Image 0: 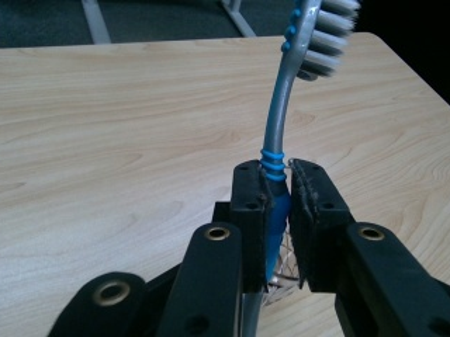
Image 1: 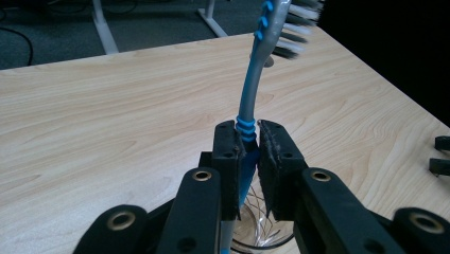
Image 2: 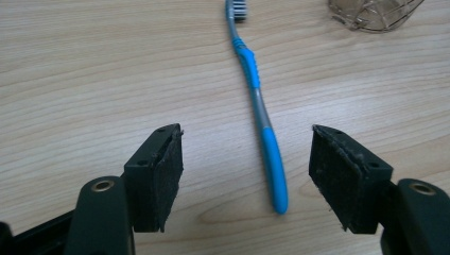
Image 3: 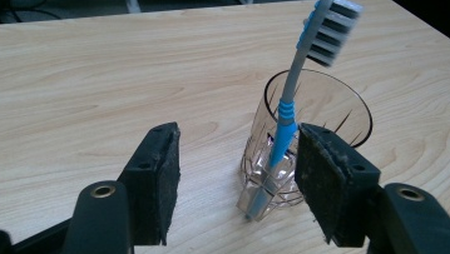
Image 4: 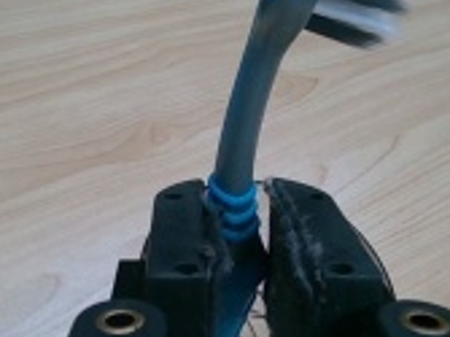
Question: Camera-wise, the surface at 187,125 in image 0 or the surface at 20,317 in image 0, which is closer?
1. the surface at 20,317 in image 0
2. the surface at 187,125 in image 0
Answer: 1.

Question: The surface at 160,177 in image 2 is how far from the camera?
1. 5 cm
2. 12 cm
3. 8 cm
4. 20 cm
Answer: 3.

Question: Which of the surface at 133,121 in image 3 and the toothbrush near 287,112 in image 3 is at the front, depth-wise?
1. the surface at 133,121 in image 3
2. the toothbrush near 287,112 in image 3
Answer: 2.

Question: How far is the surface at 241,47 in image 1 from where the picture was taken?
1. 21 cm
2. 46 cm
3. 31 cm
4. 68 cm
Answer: 2.

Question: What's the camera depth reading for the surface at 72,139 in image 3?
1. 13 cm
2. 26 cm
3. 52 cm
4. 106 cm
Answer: 2.

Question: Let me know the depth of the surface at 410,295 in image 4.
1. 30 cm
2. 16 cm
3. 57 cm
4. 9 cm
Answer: 1.

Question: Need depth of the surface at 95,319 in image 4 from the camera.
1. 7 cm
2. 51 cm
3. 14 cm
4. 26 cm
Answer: 1.

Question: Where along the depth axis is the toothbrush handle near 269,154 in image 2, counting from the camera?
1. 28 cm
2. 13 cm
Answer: 2.

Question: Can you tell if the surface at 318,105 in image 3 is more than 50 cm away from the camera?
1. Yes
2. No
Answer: 2.

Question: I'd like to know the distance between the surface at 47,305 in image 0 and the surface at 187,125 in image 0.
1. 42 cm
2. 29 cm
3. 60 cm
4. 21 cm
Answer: 4.

